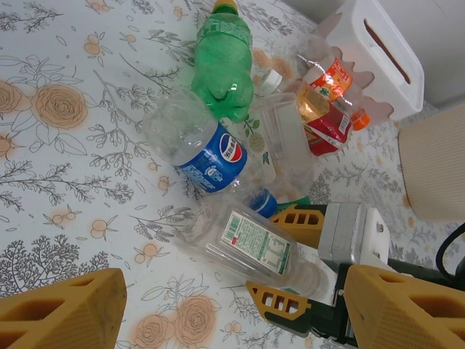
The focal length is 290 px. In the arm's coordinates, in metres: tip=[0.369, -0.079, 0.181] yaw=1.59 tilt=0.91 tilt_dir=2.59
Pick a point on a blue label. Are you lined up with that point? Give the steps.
Blue label: pixel (220, 163)
Going straight down, the gripper lands at: (115, 268)
Offset right in the image ≈ 0.066 m
Offset up in the image ≈ 0.085 m
Image right, in the arm's axes = (cos(yaw), sin(yaw)) = (cos(1.59), sin(1.59)) = (-0.019, 1.000)
Image up, in the arm's axes = (-sin(yaw), cos(yaw)) = (-1.000, -0.019)
Move = offset right × image right + offset up × image up = 0.066 × (-0.019, 1.000) + 0.085 × (-1.000, -0.019) = (-0.086, 0.064) m
Goal = tip + move = (0.369, -0.079) + (-0.086, 0.064) = (0.283, -0.015) m
Distance to move = √((-0.086)² + 0.064²) = 0.107 m
Lined up (within 0.02 m)? 0.107 ≥ 0.02, so no
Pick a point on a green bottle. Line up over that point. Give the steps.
Green bottle: pixel (221, 81)
Going straight down, the gripper lands at: (115, 268)
Offset right in the image ≈ 0.063 m
Offset up in the image ≈ 0.159 m
Image right, in the arm's axes = (cos(yaw), sin(yaw)) = (cos(1.59), sin(1.59)) = (-0.019, 1.000)
Image up, in the arm's axes = (-sin(yaw), cos(yaw)) = (-1.000, -0.019)
Move = offset right × image right + offset up × image up = 0.063 × (-0.019, 1.000) + 0.159 × (-1.000, -0.019) = (-0.160, 0.060) m
Goal = tip + move = (0.369, -0.079) + (-0.160, 0.060) = (0.209, -0.019) m
Distance to move = √((-0.160)² + 0.060²) = 0.171 m
Lined up before the move (within 0.02 m)? 0.171 ≥ 0.02, so no
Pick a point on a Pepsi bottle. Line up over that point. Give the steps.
Pepsi bottle: pixel (183, 131)
Going straight down, the gripper lands at: (115, 268)
Offset right in the image ≈ 0.029 m
Offset up in the image ≈ 0.104 m
Image right, in the arm's axes = (cos(yaw), sin(yaw)) = (cos(1.59), sin(1.59)) = (-0.019, 1.000)
Image up, in the arm's axes = (-sin(yaw), cos(yaw)) = (-1.000, -0.019)
Move = offset right × image right + offset up × image up = 0.029 × (-0.019, 1.000) + 0.104 × (-1.000, -0.019) = (-0.105, 0.027) m
Goal = tip + move = (0.369, -0.079) + (-0.105, 0.027) = (0.264, -0.052) m
Distance to move = √((-0.105)² + 0.027²) = 0.108 m
Lined up before the move (within 0.02 m)? 0.108 ≥ 0.02, so no
